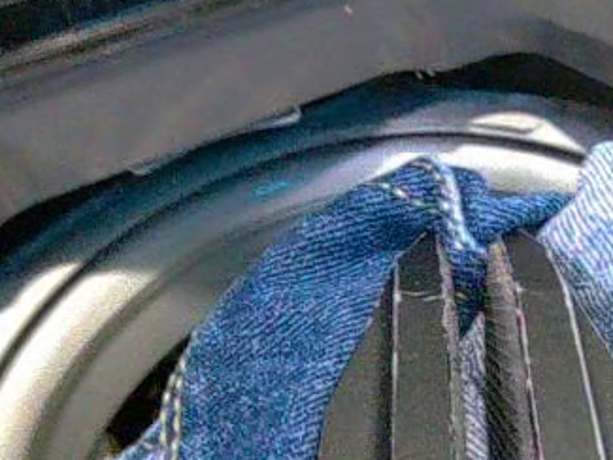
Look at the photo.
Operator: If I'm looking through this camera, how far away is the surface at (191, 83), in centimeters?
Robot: 38.7 cm
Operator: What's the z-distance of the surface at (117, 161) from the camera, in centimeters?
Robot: 39.6 cm
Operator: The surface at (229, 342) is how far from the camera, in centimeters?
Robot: 12.4 cm
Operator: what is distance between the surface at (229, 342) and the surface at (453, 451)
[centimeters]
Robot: 5.6 cm
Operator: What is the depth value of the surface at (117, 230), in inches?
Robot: 16.4 in
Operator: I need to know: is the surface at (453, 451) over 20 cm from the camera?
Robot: No
